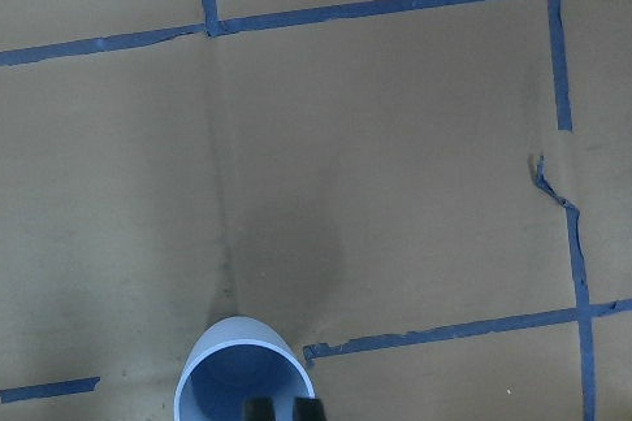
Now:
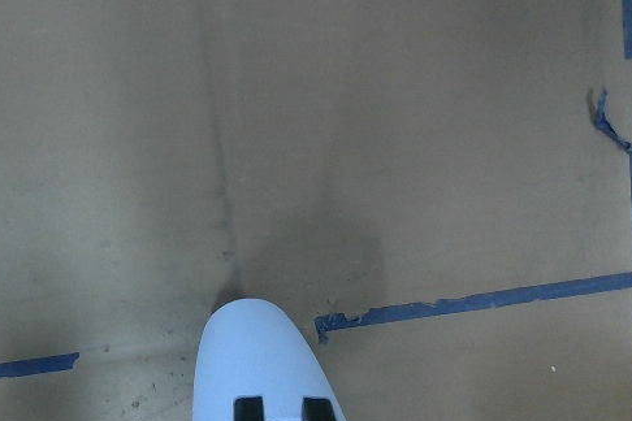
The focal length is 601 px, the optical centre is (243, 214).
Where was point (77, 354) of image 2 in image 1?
[98, 378]
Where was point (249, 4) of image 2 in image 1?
[246, 85]
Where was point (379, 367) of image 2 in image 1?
[358, 390]
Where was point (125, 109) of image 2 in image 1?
[144, 170]
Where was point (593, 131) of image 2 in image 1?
[534, 189]
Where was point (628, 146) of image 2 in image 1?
[564, 201]
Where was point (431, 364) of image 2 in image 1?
[402, 388]
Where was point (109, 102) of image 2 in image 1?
[131, 164]
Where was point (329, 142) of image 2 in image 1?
[313, 198]
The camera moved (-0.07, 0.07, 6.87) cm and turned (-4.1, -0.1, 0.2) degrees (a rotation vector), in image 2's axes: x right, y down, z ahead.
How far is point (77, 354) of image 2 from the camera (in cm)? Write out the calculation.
In image 1: (98, 378)
Lens distortion: small
Without the rotation = (98, 378) rotated by (4.1, 0.1, -0.2) degrees = (102, 333)
Shift in x = 102 - 77 = 25 px
Pixels from centre = 102 - 243 = -141 px
Depth = (focal length * move right - pixels from centre * move ahead) / shift = (601 * (-0.07) - (-141) * 6.87) / 25 = (-42.07 - (-968.67)) / 25 = 926.6 / 25 = 37.1 cm
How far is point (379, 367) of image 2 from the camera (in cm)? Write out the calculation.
In image 1: (358, 390)
Lens distortion: small
Without the rotation = (358, 390) rotated by (4.1, 0.1, -0.2) degrees = (358, 344)
Shift in y = 344 - 367 = -23 px
Pixels from centre = 344 - 214 = 130 px
Depth = (focal length * move down - pixels from centre * move ahead) / shift = (601 * 0.07 - 130 * 6.87) / (-23) = (42.07 - 893.1) / (-23) = -851.03 / (-23) = 37.0 cm
